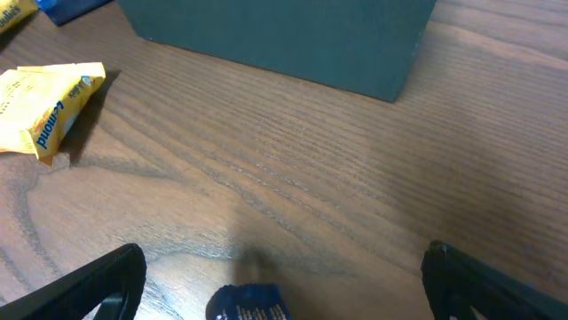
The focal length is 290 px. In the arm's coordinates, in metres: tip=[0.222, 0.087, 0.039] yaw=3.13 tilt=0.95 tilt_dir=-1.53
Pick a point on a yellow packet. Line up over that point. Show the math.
Yellow packet: pixel (46, 92)
Where the gripper would land: (288, 283)
Error right in the picture ≈ -0.147 m
Error up in the picture ≈ 0.103 m
Picture right, in the arm's axes = (cos(yaw), sin(yaw)) = (cos(3.13), sin(3.13)) = (-1.000, 0.012)
Picture up, in the arm's axes = (-sin(yaw), cos(yaw)) = (-0.012, -1.000)
Move = error right * picture right + error up * picture up = -0.147 * (-1.000, 0.012) + 0.103 * (-0.012, -1.000) = (0.146, -0.105) m
Target = tip + move = (0.222, 0.087) + (0.146, -0.105) = (0.368, -0.018) m
Distance to move = sqrt(0.146^2 + (-0.105)^2) = 0.180 m
Lined up before moving (within 0.02 m)? 0.180 >= 0.02, so no
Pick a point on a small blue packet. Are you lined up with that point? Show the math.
Small blue packet: pixel (249, 301)
Where the gripper would land: (288, 283)
Error right in the picture ≈ -0.015 m
Error up in the picture ≈ -0.010 m
Picture right, in the arm's axes = (cos(yaw), sin(yaw)) = (cos(3.13), sin(3.13)) = (-1.000, 0.012)
Picture up, in the arm's axes = (-sin(yaw), cos(yaw)) = (-0.012, -1.000)
Move = error right * picture right + error up * picture up = -0.015 * (-1.000, 0.012) + (-0.010) * (-0.012, -1.000) = (0.015, 0.010) m
Target = tip + move = (0.222, 0.087) + (0.015, 0.010) = (0.237, 0.097) m
Distance to move = sqrt(0.015^2 + 0.010^2) = 0.018 m
Lined up (within 0.02 m)? 0.018 < 0.02, so yes
